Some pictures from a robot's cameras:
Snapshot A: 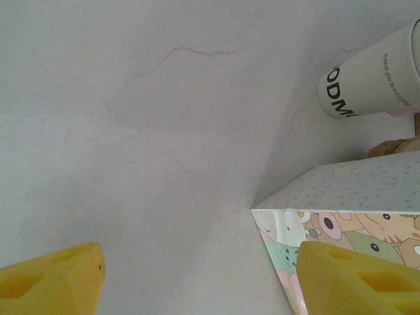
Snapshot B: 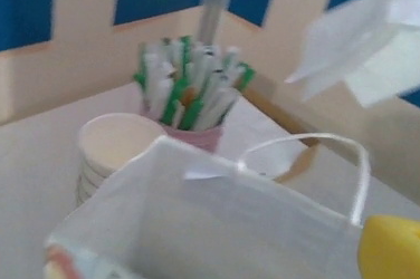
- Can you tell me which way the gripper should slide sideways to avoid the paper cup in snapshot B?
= right
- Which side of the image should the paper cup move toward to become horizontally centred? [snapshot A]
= left
